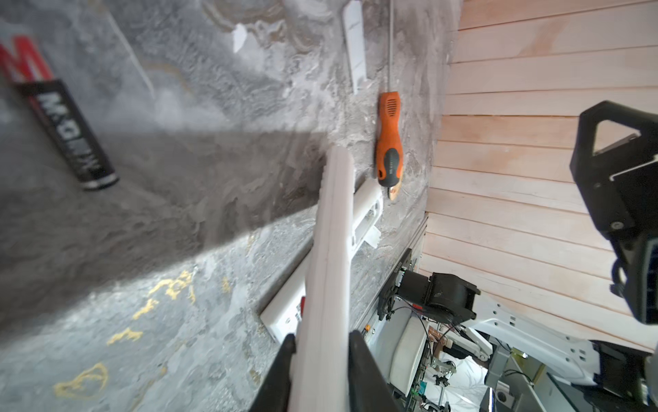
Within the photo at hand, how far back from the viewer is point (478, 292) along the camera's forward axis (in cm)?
44.8

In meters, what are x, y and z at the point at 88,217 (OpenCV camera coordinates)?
(-0.084, 0.002, 0.083)

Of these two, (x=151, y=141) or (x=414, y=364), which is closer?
(x=151, y=141)

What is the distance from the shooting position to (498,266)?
2.319 feet

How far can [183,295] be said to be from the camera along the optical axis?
0.390 feet

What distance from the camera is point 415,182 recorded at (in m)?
0.499

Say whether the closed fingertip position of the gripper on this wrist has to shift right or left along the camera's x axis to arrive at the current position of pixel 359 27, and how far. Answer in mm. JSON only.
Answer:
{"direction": "right", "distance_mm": 32}

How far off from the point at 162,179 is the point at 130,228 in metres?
0.022

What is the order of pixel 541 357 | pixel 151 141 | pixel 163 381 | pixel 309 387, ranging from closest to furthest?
pixel 309 387 → pixel 151 141 → pixel 163 381 → pixel 541 357

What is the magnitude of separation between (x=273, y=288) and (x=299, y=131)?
0.366 feet

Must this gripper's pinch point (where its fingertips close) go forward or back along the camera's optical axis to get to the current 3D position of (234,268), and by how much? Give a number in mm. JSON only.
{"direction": "forward", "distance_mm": 49}

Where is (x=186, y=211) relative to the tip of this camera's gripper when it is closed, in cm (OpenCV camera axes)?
(-6.4, -5.1, 1.7)

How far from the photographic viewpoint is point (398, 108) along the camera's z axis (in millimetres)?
259

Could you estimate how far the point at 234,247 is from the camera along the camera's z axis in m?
0.140

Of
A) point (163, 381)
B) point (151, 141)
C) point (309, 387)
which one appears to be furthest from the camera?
point (163, 381)

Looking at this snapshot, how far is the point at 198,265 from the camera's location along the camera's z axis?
12.2 cm

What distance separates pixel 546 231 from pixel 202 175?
32.71 inches

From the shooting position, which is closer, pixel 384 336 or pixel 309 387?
pixel 309 387

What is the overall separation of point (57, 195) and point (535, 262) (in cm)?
90.8

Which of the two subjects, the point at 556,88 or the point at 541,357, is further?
the point at 556,88

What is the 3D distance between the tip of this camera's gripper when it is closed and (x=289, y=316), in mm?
85

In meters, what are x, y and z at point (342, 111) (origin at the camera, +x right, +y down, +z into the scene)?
(0.018, -0.083, 0.204)

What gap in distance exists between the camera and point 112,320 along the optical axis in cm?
9.6

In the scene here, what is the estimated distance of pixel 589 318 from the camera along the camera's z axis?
2.041 feet

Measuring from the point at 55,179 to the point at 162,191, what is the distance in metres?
0.031

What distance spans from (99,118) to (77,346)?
0.080 meters

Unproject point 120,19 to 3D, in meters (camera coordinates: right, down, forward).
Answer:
(-0.069, -0.062, 0.079)
